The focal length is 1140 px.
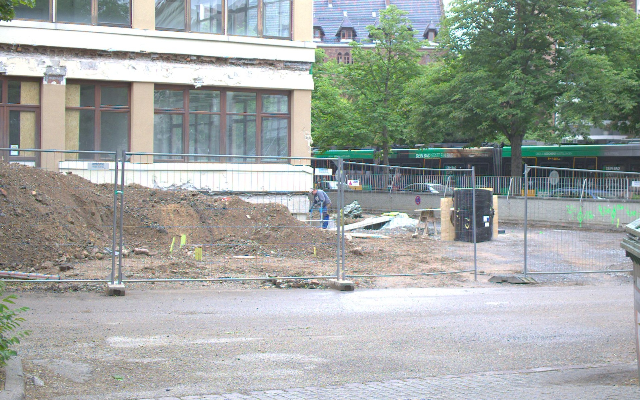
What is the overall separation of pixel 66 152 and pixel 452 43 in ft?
74.9

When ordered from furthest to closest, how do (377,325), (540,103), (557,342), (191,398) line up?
(540,103) → (377,325) → (557,342) → (191,398)

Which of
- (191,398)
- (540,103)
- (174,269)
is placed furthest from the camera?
(540,103)

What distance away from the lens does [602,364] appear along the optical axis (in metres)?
10.3

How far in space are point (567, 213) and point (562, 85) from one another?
10.2 metres

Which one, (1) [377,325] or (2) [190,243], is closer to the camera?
(1) [377,325]

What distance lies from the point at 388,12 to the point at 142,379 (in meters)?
51.0

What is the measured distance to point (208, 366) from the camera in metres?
9.87

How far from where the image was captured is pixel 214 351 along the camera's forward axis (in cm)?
1072

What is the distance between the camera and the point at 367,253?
25.2 m

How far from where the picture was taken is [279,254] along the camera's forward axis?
78.7ft

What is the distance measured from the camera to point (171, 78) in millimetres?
36800

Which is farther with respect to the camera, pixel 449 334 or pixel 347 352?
pixel 449 334

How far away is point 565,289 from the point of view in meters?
18.3

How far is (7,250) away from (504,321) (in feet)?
33.1

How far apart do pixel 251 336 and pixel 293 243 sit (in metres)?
14.3

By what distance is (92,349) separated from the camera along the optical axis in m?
10.8

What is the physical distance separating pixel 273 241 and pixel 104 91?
12.1 metres

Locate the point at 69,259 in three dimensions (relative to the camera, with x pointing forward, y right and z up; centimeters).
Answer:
(2061, -449, -113)

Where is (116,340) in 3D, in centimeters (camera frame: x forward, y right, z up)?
(1134, -200, -143)

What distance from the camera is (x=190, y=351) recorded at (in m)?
10.7

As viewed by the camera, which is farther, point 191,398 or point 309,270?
point 309,270

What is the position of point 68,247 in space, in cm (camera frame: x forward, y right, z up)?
(2103, -460, -95)
